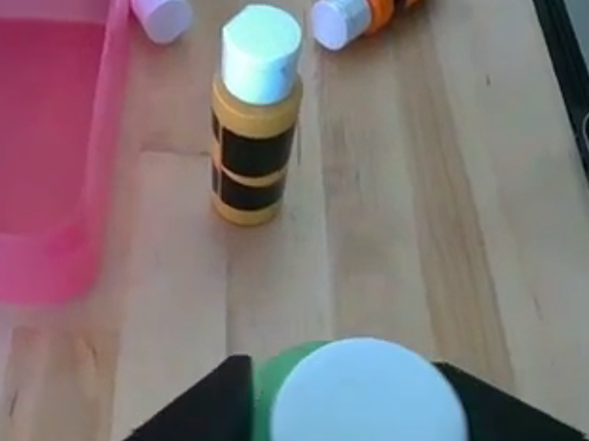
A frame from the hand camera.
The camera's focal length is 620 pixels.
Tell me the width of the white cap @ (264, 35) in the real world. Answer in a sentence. From the image, the width of the white cap @ (264, 35) is estimated at 26 mm.
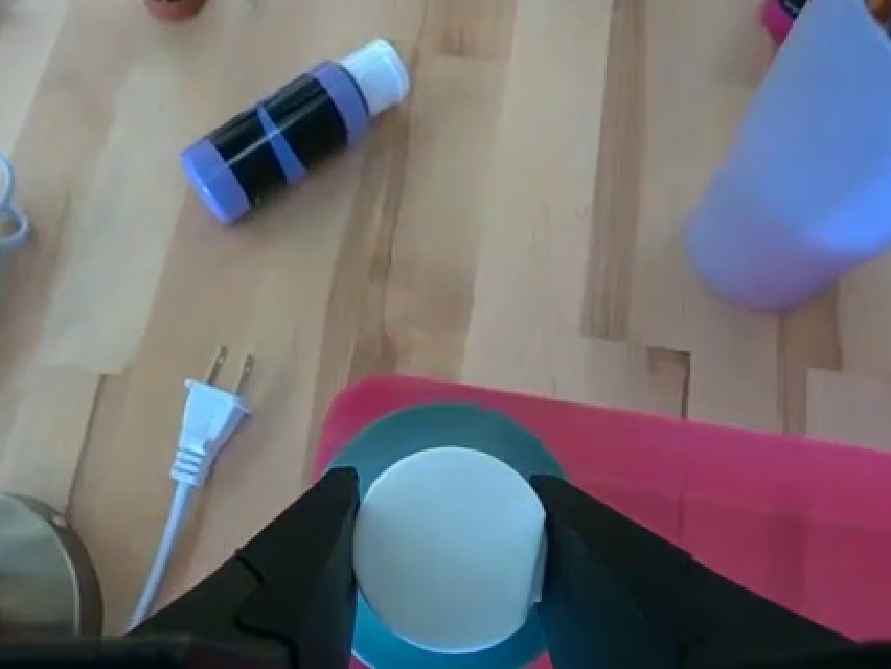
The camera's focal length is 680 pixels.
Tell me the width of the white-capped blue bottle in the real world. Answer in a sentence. From the image, the width of the white-capped blue bottle is estimated at 31 mm.
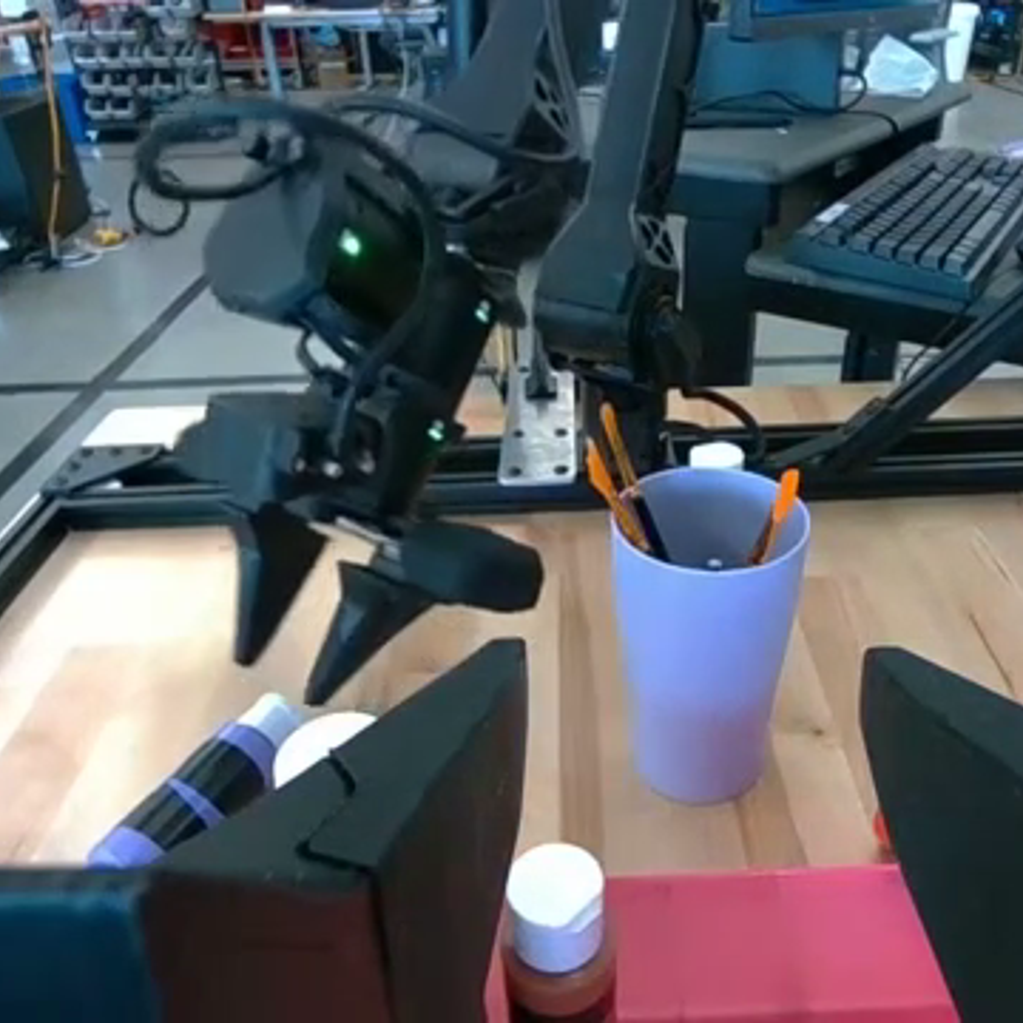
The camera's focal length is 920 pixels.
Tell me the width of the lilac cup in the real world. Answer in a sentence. From the image, the width of the lilac cup is estimated at 65 mm.
